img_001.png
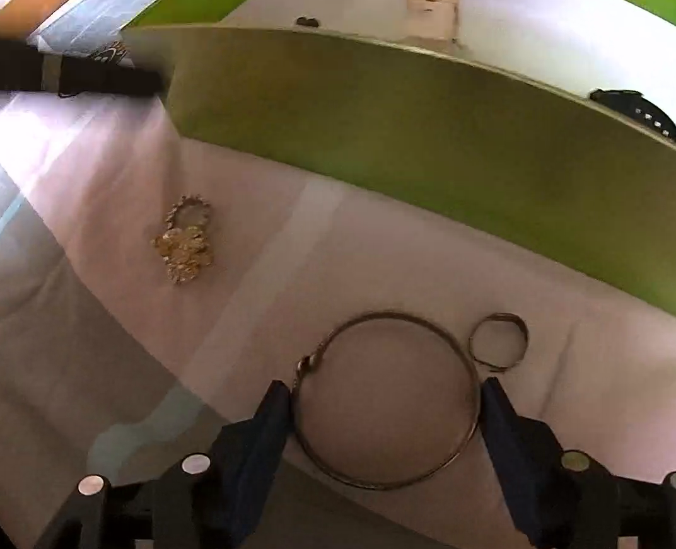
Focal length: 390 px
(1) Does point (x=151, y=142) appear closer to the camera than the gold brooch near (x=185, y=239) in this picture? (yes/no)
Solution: no
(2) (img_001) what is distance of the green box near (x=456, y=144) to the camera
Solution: about 0.107 meters
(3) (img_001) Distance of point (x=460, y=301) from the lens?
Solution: about 0.131 meters
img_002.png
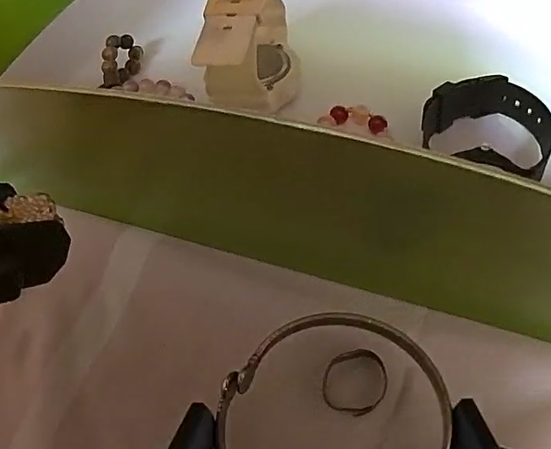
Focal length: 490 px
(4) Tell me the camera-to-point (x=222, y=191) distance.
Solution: about 0.143 meters
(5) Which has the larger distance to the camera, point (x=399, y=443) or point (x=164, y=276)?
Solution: point (x=164, y=276)
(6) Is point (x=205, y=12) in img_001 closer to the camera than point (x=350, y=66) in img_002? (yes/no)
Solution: yes
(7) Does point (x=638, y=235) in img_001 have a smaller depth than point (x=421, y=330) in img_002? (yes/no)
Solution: yes
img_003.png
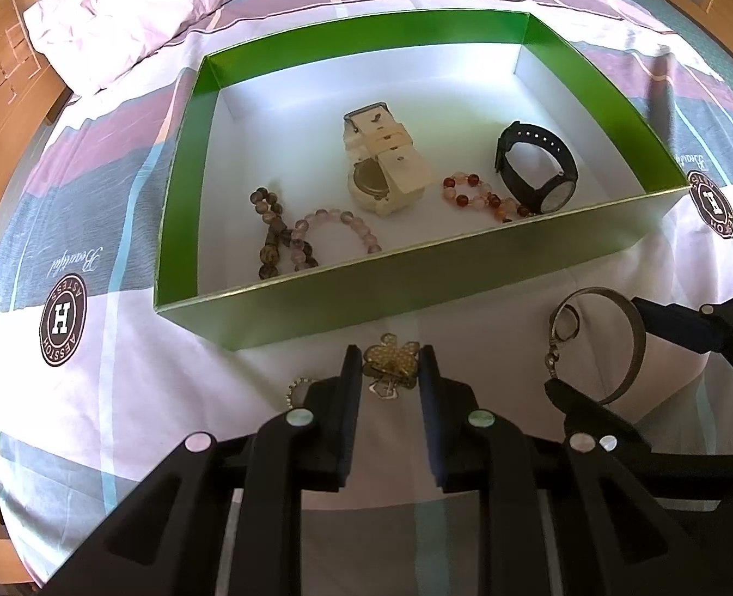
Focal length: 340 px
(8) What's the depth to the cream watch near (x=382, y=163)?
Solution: about 0.152 meters
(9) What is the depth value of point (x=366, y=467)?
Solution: about 0.154 meters
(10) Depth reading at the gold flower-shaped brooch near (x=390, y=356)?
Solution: about 0.123 meters
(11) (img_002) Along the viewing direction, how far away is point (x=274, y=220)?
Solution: about 0.146 meters
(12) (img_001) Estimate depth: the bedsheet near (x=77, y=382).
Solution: about 0.139 meters
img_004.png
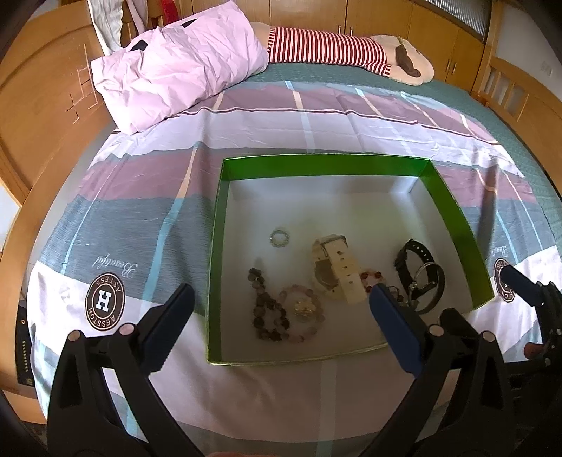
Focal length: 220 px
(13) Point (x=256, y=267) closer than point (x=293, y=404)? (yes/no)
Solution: no
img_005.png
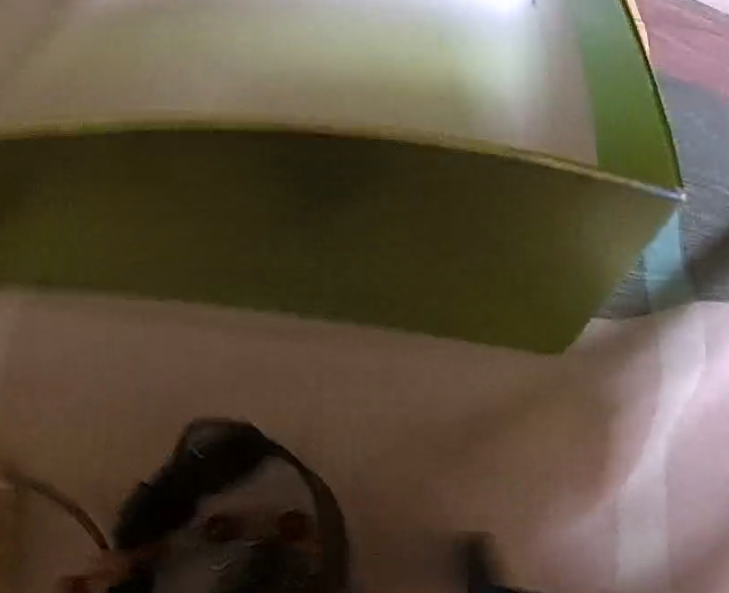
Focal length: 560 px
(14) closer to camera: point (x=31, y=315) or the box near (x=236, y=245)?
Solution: the box near (x=236, y=245)
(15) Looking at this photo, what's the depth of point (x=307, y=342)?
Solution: about 0.154 meters
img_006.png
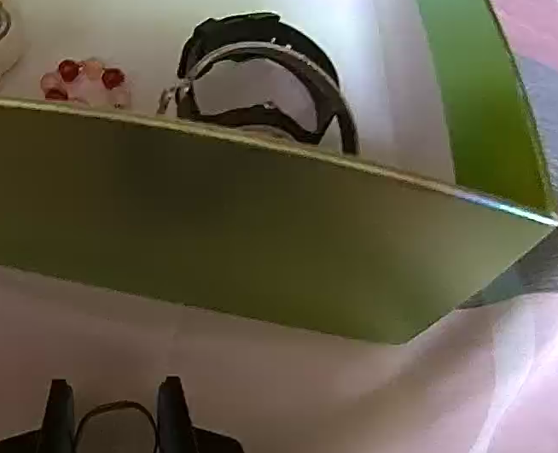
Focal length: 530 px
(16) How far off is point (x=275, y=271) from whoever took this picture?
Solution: about 0.122 meters
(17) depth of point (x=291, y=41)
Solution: about 0.187 meters
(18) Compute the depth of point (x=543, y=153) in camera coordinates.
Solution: about 0.104 meters
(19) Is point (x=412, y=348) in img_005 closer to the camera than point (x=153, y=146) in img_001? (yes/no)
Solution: yes
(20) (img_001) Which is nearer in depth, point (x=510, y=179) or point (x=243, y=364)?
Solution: point (x=510, y=179)
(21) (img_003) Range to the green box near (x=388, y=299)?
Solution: about 0.154 meters
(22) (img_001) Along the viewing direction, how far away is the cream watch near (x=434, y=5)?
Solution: about 0.125 meters
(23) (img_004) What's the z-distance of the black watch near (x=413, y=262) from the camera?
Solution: about 0.236 meters
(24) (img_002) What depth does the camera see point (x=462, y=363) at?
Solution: about 0.146 meters
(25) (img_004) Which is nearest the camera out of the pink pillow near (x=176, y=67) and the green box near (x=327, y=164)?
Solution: the green box
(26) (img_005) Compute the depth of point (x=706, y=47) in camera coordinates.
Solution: about 0.259 meters
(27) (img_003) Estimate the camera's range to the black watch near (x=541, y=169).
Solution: about 0.208 meters
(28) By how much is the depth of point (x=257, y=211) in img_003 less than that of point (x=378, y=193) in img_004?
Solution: 0.101 meters
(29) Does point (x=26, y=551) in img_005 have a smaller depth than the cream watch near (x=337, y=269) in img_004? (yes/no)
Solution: yes
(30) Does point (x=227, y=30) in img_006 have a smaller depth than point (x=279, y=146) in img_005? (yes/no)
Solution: no
